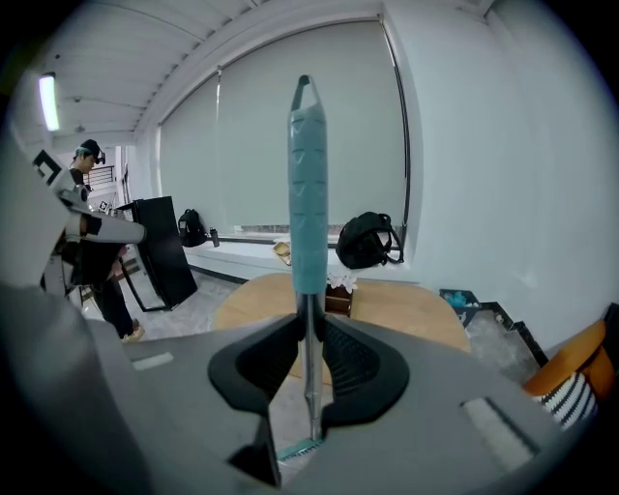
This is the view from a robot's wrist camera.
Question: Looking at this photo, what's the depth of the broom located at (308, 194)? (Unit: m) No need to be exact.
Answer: Approximately 0.07 m

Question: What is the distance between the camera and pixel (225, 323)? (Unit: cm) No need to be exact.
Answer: Approximately 49 cm

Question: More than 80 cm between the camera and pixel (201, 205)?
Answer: Yep

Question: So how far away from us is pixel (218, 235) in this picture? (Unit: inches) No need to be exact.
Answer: Approximately 68 in

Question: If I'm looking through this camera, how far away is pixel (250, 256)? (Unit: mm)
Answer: Approximately 1295 mm

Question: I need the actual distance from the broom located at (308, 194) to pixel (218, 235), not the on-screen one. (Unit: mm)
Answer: Approximately 2070 mm

